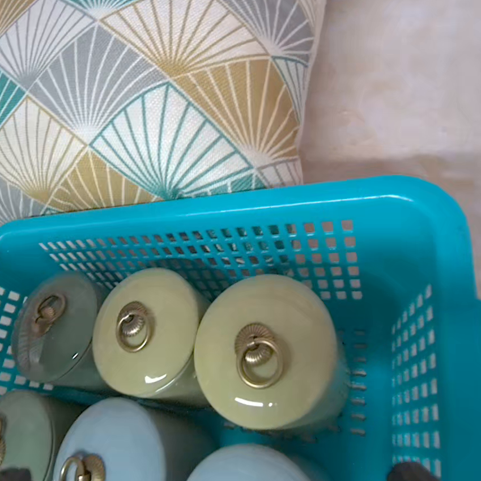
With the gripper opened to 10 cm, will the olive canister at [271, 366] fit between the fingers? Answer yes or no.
Yes.

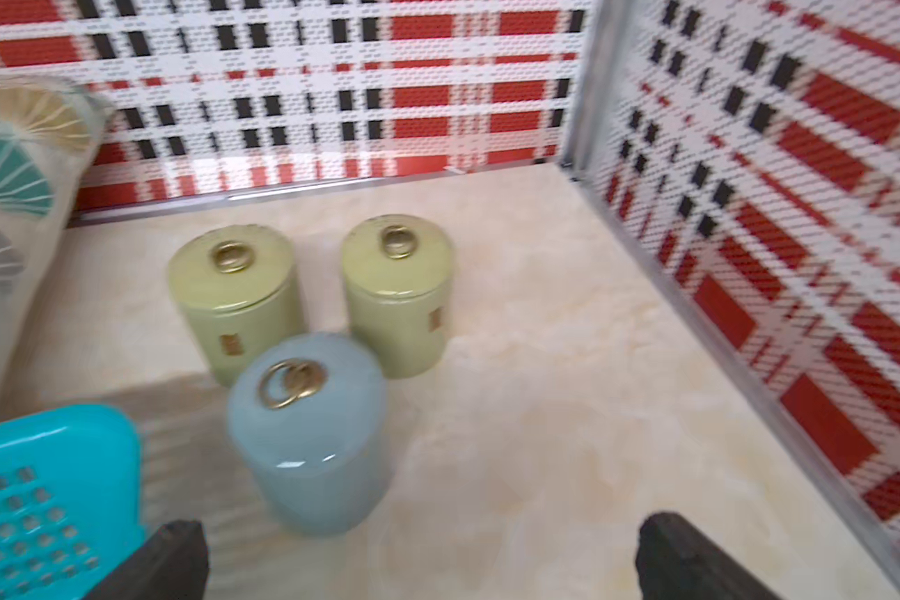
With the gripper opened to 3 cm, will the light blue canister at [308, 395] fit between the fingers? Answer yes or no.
No.

